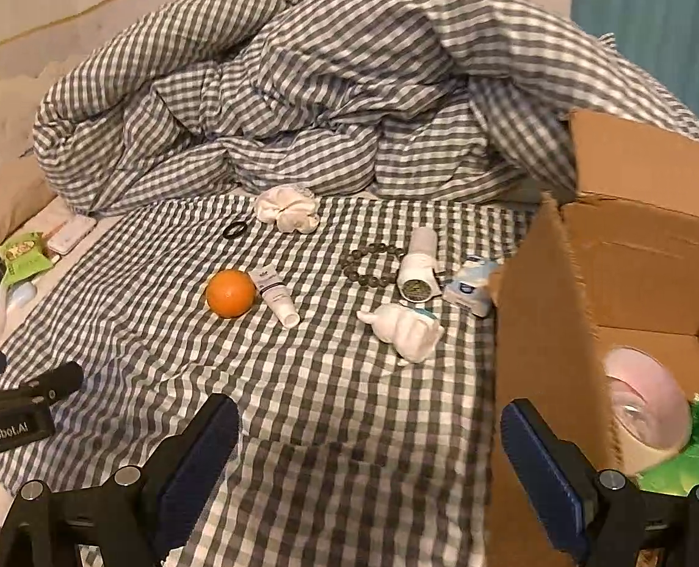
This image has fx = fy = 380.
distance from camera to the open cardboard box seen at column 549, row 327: 206 mm
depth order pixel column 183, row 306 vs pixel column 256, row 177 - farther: pixel column 256, row 177
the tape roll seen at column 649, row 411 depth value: 181 mm
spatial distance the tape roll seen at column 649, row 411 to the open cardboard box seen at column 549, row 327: 100 mm
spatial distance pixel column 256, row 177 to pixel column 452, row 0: 392 mm
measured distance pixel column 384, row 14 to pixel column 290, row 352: 407 mm
